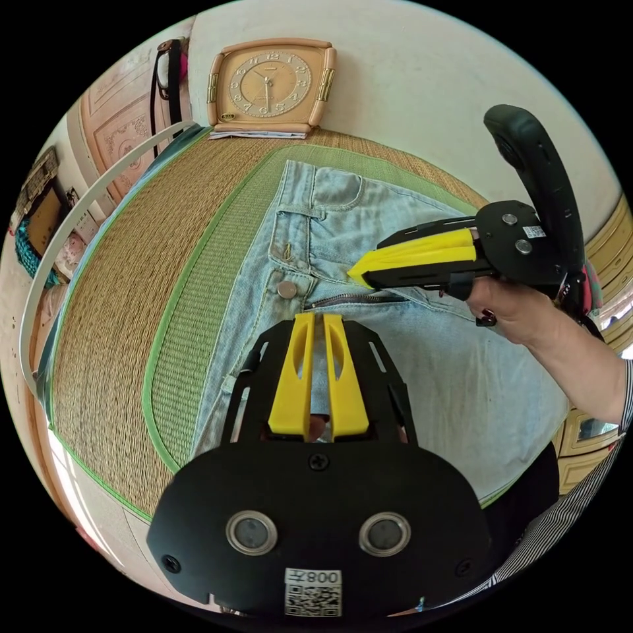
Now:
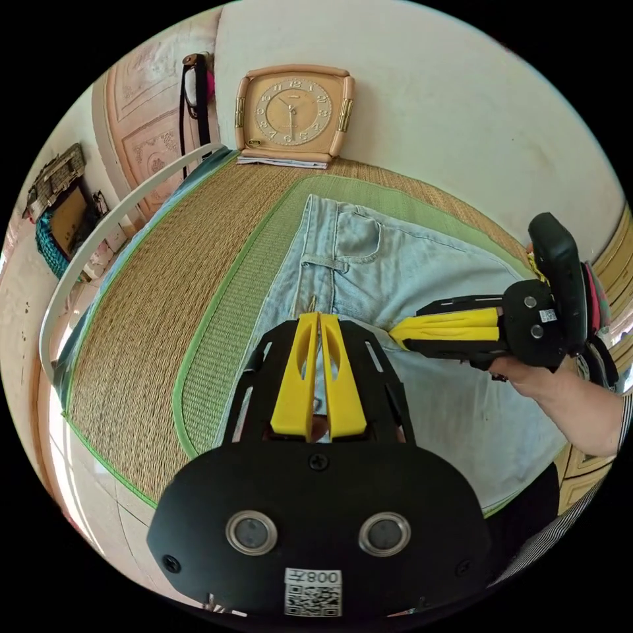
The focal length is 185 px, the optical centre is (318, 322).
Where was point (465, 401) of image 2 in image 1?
[468, 382]
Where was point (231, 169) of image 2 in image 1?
[202, 145]
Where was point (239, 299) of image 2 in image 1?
[206, 279]
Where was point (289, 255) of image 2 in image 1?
[264, 226]
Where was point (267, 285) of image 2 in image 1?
[238, 261]
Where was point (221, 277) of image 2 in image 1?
[187, 257]
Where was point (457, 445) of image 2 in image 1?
[461, 430]
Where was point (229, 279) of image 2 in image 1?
[196, 257]
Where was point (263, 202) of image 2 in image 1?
[235, 173]
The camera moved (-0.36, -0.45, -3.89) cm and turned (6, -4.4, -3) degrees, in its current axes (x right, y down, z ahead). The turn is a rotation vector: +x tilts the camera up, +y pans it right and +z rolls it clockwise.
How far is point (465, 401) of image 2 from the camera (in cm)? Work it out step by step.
In image 1: (468, 382)
Lens distortion: too large to triangulate
Depth by eye ≈ 21.3 cm
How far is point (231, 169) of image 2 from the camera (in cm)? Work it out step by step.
In image 1: (202, 145)
Lens distortion: too large to triangulate
Depth by eye ≈ 45.2 cm
